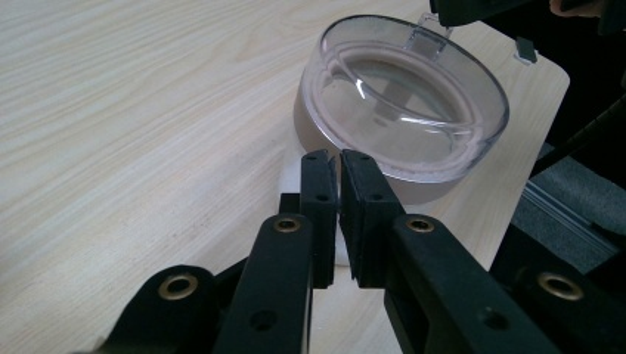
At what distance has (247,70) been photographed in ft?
0.86

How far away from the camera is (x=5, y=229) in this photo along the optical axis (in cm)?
16.1

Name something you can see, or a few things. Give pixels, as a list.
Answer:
- clear glass mug [399, 111]

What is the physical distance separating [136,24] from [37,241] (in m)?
0.19

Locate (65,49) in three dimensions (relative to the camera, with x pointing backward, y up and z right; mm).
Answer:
(-235, 95, -183)

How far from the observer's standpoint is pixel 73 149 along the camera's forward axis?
0.19 m

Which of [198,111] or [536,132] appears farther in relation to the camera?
[536,132]

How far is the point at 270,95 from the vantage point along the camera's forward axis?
0.825ft

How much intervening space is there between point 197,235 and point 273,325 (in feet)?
0.47

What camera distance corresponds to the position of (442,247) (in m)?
0.07

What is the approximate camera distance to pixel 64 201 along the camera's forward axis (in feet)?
0.57

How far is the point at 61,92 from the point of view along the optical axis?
8.38 inches

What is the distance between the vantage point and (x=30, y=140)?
0.620 feet

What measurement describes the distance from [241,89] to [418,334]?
222 mm

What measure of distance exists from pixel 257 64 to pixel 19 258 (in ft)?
0.66

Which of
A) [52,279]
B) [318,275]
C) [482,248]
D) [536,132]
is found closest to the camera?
[318,275]

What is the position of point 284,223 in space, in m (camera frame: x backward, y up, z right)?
(-0.076, -0.011, -0.007)

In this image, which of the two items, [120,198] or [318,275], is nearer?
[318,275]
